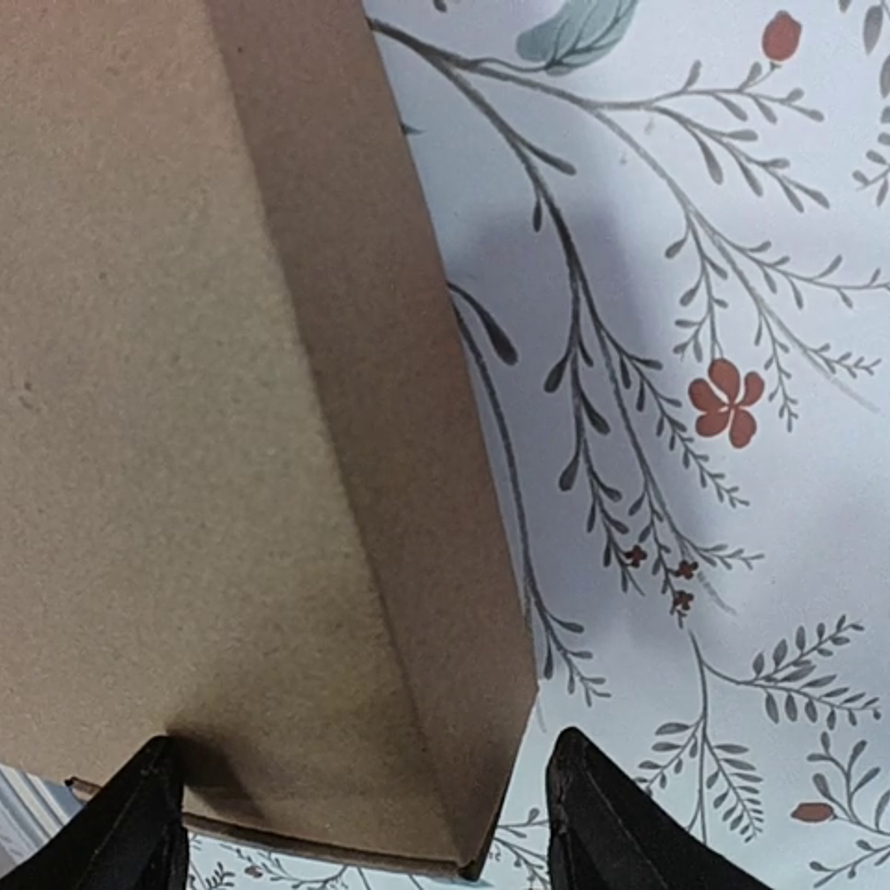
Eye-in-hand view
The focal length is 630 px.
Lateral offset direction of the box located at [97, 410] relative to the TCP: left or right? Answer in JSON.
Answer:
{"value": "left"}
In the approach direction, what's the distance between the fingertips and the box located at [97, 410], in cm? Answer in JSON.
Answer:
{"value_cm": 0.6}
